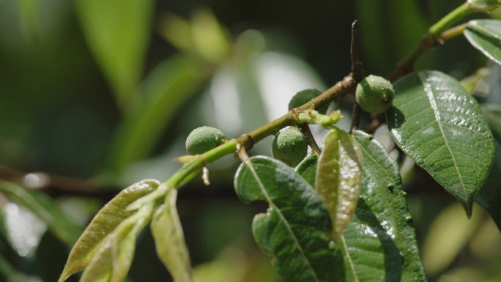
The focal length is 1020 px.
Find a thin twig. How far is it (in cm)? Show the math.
Position in the image: (357, 73)
Edge pixels: (355, 20), (355, 129)
Apparent size = 129 - 20 = 109 px
Actual size: about 2.8 cm
Distance from the camera = focal length * actual size / apparent size = 1020 * 2.8 / 109 = 26.2 cm
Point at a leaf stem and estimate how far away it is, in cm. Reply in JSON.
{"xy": [310, 138], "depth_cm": 25.0}
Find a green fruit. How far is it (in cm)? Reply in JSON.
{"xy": [203, 140], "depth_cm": 24.7}
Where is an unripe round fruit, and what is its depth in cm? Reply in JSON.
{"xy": [305, 99], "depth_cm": 26.6}
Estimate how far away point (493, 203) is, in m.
0.275
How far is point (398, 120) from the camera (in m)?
0.263
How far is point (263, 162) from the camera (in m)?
0.239
